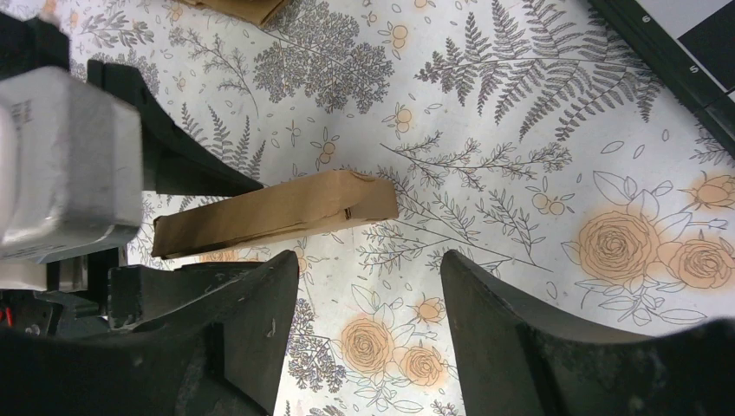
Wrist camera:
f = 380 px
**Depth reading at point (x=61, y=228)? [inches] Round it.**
Approximately 3 inches.

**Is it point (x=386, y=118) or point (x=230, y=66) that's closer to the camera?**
Point (x=386, y=118).

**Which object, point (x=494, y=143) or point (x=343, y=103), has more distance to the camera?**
Point (x=343, y=103).

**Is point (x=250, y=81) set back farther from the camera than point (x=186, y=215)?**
Yep.

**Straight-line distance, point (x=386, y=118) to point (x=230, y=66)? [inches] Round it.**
Approximately 6 inches.

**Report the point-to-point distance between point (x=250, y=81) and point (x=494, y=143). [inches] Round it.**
Approximately 8 inches.

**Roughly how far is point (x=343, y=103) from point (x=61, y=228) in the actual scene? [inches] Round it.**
Approximately 9 inches.

